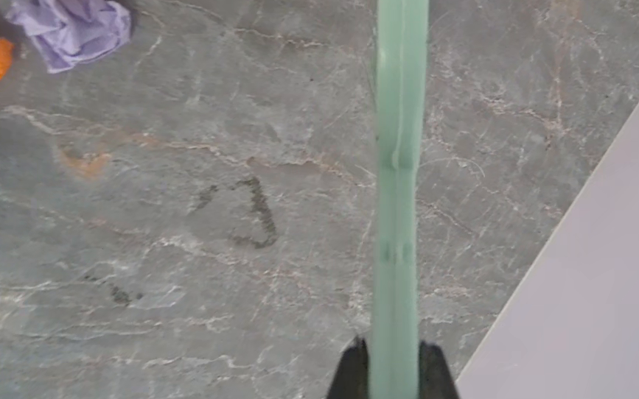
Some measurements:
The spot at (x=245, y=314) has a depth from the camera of 12 inches.
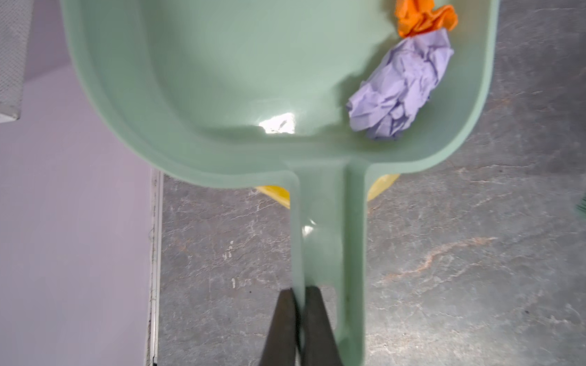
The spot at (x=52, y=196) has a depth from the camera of 15 inches.
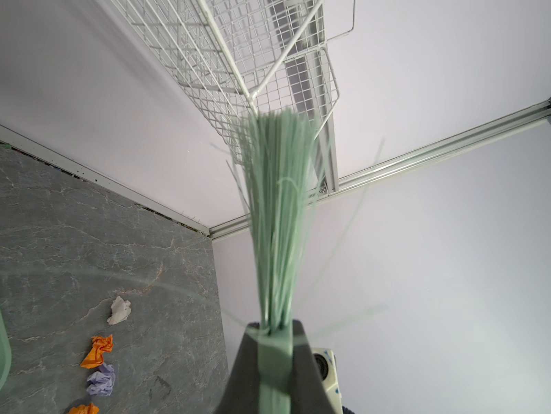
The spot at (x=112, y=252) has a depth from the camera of 14 inches.
